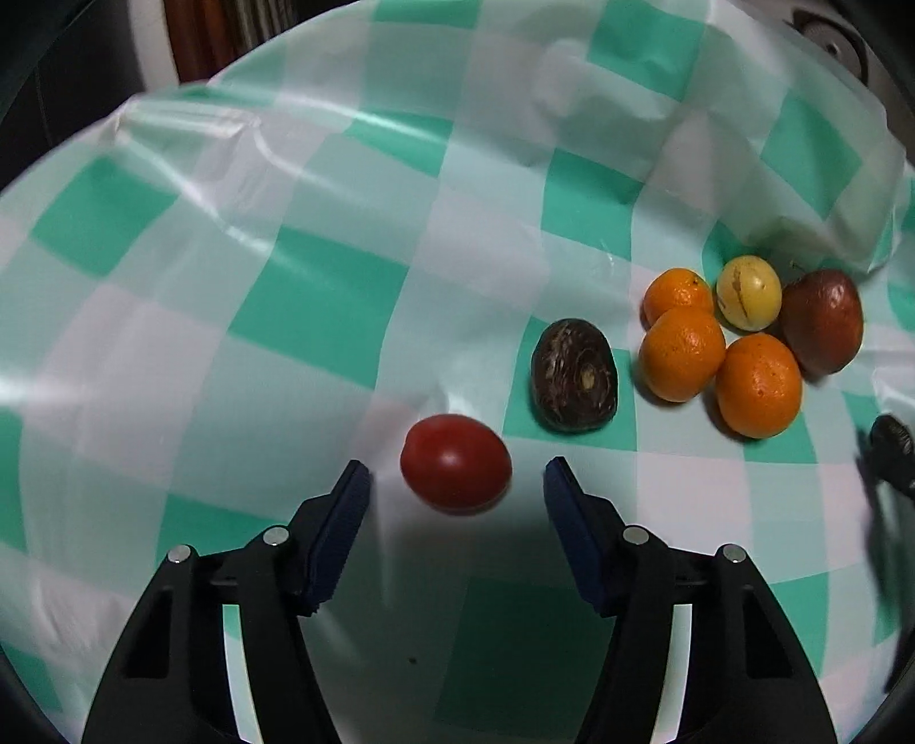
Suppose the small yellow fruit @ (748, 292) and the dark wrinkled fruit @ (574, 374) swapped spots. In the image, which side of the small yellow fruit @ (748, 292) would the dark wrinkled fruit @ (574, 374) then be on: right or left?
Right.
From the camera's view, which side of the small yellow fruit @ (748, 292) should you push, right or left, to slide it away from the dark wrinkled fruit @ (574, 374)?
Left.
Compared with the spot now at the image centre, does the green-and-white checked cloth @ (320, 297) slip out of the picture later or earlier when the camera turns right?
Earlier.
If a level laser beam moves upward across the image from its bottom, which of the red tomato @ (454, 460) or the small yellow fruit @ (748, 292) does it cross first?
The red tomato.
